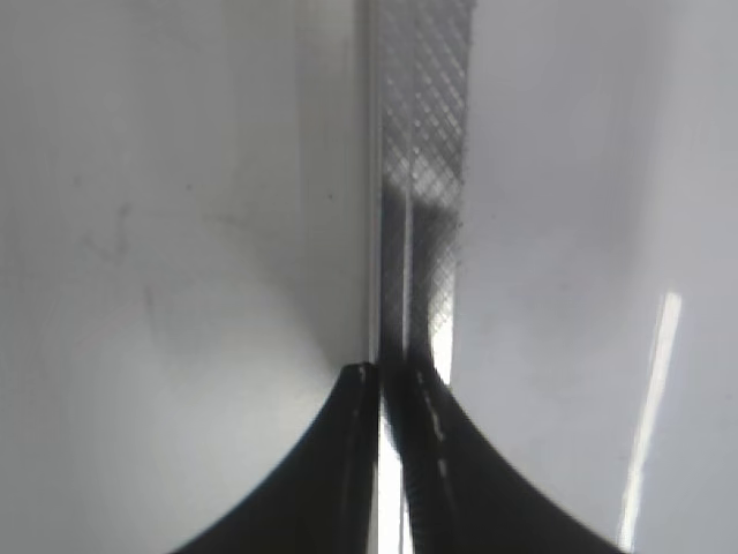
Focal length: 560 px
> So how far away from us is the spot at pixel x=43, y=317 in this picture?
104mm
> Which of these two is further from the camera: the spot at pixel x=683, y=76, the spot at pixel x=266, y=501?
the spot at pixel x=683, y=76
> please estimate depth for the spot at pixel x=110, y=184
98mm
